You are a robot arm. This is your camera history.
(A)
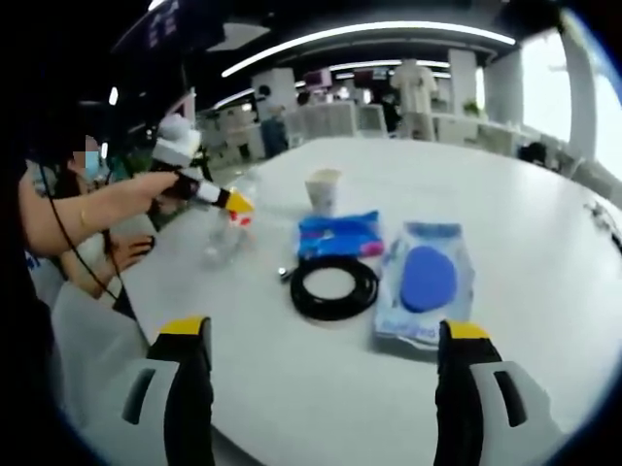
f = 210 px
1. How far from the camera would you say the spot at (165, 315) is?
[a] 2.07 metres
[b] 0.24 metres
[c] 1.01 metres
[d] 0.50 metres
[b]
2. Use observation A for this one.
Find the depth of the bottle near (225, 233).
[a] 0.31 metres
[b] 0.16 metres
[a]
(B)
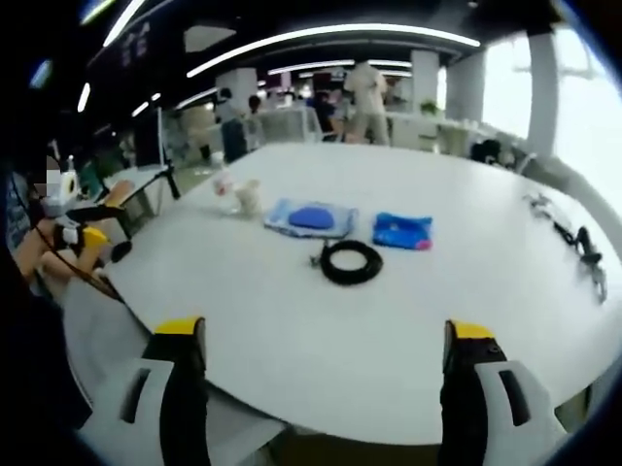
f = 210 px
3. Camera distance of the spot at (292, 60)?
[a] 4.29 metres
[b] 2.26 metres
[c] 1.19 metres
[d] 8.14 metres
[a]
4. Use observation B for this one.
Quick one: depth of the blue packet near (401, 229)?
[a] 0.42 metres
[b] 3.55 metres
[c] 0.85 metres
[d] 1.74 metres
[a]
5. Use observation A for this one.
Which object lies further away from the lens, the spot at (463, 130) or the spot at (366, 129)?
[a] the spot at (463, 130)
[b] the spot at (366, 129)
[a]
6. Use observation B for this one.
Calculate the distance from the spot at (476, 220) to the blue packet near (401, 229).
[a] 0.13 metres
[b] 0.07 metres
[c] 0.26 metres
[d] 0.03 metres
[c]
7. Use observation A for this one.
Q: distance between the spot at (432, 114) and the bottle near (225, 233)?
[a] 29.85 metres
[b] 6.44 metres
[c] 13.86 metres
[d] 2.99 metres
[d]
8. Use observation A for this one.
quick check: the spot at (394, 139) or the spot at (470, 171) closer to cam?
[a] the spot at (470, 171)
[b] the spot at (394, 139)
[a]
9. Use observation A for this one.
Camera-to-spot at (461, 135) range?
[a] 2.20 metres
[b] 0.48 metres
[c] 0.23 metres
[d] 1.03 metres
[a]
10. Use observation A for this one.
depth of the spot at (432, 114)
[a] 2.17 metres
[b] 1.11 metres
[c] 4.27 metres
[a]
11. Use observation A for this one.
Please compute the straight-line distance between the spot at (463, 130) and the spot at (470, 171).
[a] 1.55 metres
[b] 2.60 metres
[b]
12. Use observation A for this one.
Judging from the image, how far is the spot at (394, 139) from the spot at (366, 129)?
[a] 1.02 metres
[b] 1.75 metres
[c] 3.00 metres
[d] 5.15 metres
[a]
